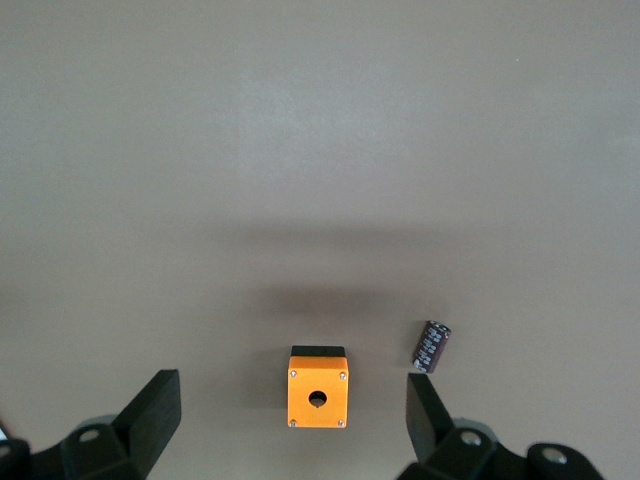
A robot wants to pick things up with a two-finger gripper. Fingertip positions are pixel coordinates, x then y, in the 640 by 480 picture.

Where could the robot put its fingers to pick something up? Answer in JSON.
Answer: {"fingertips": [[416, 328], [445, 350]]}

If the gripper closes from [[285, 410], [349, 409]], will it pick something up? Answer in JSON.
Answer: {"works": true}

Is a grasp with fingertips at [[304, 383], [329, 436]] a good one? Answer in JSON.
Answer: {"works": false, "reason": "finger_hits_object"}

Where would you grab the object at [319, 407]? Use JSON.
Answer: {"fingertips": [[282, 384], [353, 385]]}

